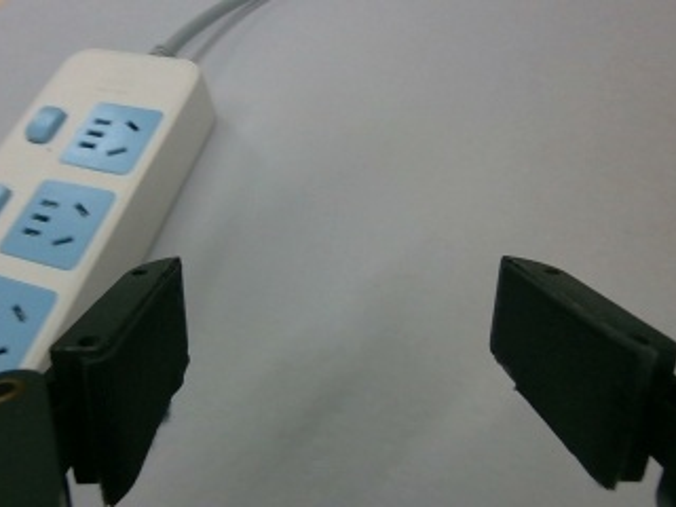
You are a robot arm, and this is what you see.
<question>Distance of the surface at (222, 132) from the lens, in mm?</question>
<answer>219 mm</answer>
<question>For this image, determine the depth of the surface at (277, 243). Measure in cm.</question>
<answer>19 cm</answer>
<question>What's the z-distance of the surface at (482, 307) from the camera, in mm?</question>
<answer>172 mm</answer>
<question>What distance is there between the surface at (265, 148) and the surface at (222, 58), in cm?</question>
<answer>7 cm</answer>
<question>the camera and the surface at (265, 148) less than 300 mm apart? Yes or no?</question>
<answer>Yes</answer>
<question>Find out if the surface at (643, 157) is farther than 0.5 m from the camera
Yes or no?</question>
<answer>No</answer>
